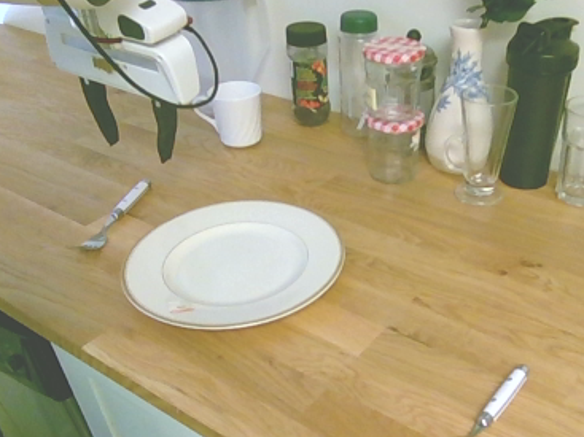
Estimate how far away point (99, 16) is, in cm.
67.1
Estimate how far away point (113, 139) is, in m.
0.845
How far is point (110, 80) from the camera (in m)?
0.757
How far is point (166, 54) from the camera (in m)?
0.689
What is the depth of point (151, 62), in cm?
71.5
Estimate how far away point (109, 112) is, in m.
0.820
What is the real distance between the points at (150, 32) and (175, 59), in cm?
4.0
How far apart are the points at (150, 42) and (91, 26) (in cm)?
7.0
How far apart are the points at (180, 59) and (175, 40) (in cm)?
2.0
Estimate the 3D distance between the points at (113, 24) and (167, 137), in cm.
15.5
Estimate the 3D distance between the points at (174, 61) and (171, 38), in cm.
2.5
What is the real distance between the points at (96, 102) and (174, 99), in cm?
14.3
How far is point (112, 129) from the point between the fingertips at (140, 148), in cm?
4.4
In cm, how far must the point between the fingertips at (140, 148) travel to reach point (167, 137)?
6.5
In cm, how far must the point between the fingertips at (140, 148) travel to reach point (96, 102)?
7.6
